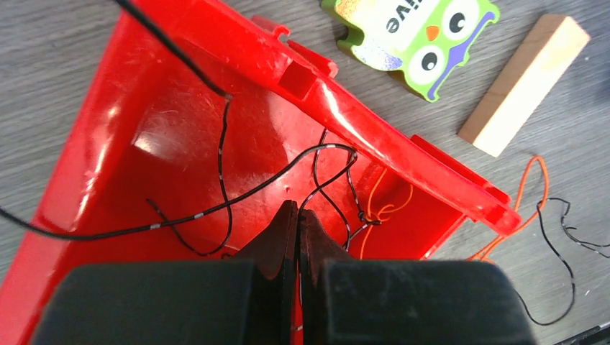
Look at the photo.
From this photo, how wide is the wooden block? Measure in centimeters.
=> About 2.8 cm, judging by the image.
